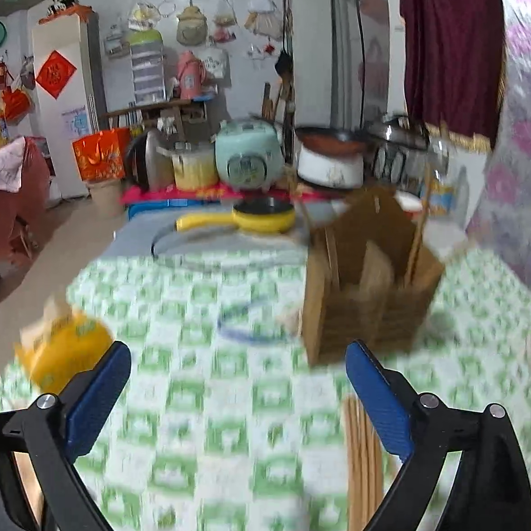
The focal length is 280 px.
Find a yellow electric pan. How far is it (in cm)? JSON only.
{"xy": [261, 213], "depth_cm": 62.2}
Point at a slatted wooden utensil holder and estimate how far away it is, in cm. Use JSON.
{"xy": [359, 292], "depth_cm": 24.2}
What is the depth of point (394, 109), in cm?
97.1
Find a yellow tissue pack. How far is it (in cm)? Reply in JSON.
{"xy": [66, 343], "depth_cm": 25.4}
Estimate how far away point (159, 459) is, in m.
0.209
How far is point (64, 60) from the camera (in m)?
1.375
